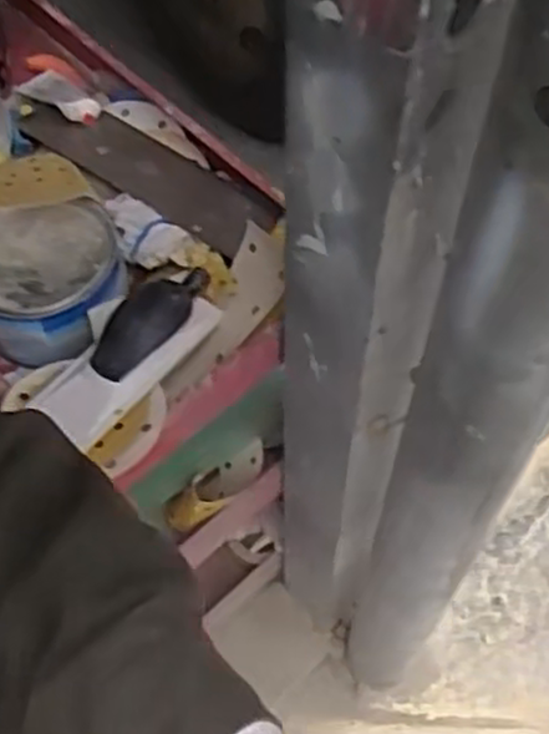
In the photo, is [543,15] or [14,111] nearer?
[543,15]

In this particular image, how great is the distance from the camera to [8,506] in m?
0.395

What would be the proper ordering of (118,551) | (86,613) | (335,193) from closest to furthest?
(86,613) → (118,551) → (335,193)

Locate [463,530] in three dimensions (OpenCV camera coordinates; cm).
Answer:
(17.2, 14.9, 82.8)

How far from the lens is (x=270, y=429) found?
3.720 ft

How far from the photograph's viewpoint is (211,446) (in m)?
1.145

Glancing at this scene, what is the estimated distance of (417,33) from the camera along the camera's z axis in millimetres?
470

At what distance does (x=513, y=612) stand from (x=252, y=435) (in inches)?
25.57

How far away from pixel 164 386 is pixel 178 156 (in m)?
0.284

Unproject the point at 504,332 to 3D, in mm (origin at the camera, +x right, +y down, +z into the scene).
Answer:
(141, -21, 566)

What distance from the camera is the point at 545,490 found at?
5.354ft

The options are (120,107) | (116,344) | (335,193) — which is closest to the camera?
(335,193)

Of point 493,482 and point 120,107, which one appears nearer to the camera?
point 493,482

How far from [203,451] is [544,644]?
0.705 meters

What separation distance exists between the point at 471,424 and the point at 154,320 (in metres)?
0.306

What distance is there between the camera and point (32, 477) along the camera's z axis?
0.415 m

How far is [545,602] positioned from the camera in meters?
1.515

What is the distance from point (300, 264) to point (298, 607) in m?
0.869

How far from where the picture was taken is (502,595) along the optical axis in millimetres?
1528

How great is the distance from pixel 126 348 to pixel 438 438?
11.29 inches

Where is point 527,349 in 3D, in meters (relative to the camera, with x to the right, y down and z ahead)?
(0.156, -0.010, 0.569)

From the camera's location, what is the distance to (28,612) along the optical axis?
1.156 feet

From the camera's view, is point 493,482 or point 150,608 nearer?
point 150,608
